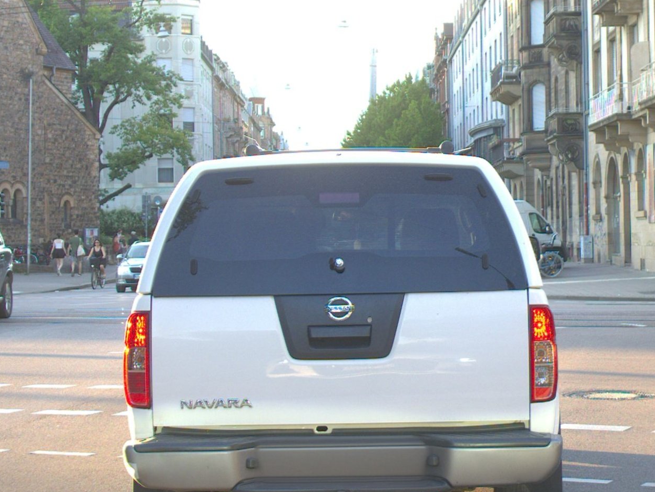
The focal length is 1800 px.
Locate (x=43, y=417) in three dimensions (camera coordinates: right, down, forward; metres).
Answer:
(-2.15, 1.30, 13.80)

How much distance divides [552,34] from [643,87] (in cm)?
2549

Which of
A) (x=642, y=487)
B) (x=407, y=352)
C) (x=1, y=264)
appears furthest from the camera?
(x=1, y=264)

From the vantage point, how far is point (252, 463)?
6.91 metres

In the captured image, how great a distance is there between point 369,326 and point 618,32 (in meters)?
54.9

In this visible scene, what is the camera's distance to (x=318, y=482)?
22.8ft

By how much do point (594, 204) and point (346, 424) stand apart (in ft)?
203

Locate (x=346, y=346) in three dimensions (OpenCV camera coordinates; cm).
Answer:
(7, 38, 691)

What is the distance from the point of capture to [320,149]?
8548 mm

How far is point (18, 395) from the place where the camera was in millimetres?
15646

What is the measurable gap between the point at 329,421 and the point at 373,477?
28 cm

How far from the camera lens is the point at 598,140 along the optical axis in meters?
65.1

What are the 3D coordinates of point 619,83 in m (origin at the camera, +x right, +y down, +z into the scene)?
(9.86, -5.44, 60.57)

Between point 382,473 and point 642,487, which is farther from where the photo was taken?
point 642,487

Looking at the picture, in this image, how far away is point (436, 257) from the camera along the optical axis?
27.5 feet

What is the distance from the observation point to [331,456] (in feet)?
22.8

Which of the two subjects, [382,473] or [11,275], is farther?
[11,275]

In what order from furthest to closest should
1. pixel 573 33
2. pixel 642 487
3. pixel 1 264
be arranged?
pixel 573 33, pixel 1 264, pixel 642 487

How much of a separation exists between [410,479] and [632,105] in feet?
149

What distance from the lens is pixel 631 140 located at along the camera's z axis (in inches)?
2229

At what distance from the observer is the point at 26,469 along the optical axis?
10898 millimetres

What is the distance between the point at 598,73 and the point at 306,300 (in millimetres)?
60566

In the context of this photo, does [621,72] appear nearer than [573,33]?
Yes
